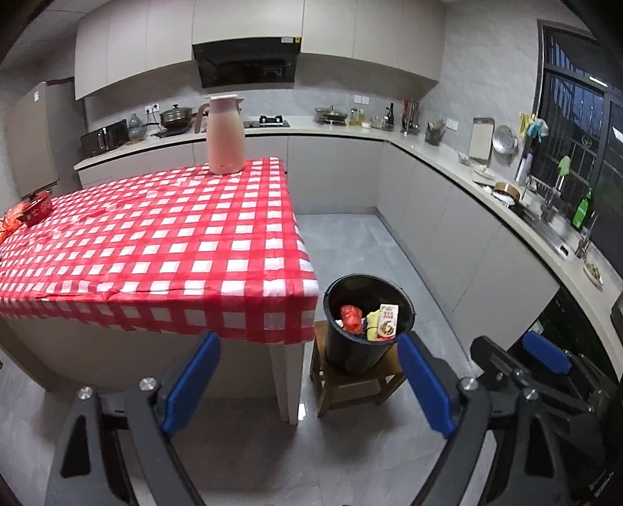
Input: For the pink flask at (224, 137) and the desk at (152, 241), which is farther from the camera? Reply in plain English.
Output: Between the pink flask at (224, 137) and the desk at (152, 241), the one lying at greater depth is the pink flask.
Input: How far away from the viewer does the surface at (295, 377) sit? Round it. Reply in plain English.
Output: The surface at (295, 377) has a depth from the camera of 0.6 metres.
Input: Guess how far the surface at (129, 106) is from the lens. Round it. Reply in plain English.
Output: The surface at (129, 106) lies at roughly 1.7 metres from the camera.
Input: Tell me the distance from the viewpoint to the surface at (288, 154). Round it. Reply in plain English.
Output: The camera sees the surface at (288, 154) at a depth of 1.9 metres.
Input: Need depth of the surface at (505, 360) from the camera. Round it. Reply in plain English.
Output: The range from the camera to the surface at (505, 360) is 0.1 metres.
